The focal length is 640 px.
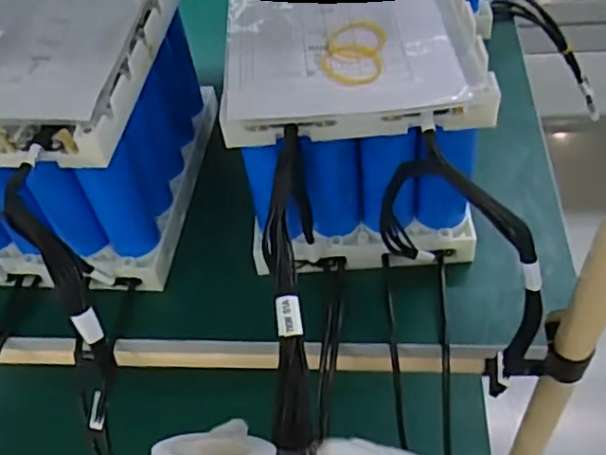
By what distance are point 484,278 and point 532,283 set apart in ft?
0.38

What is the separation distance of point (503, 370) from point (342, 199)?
16.5 centimetres

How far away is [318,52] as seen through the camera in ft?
1.41

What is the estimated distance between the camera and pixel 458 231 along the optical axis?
0.50 meters

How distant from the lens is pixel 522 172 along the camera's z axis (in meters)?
0.56

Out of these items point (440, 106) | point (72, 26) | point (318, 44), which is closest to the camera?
point (440, 106)

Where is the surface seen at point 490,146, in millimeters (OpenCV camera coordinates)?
(172, -74, 590)

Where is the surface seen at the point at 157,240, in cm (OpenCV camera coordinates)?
(-11.9, 1.0, 52.6)

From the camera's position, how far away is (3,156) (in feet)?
1.39

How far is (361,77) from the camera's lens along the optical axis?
413 mm

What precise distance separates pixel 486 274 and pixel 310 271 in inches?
5.43

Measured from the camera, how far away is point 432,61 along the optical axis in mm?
415

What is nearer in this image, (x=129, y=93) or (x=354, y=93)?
(x=354, y=93)

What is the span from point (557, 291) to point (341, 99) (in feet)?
0.78

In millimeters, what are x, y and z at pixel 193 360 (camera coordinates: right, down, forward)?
(-94, 115, 554)

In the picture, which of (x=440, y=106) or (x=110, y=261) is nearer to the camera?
(x=440, y=106)

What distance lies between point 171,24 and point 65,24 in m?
0.08

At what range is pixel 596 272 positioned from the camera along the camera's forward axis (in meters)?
0.40

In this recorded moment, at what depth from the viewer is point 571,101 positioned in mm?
767

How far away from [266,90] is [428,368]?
8.98 inches

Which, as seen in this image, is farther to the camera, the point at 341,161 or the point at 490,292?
the point at 490,292

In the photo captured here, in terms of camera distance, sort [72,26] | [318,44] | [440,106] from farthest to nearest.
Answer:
1. [72,26]
2. [318,44]
3. [440,106]

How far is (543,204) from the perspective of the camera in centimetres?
53.7
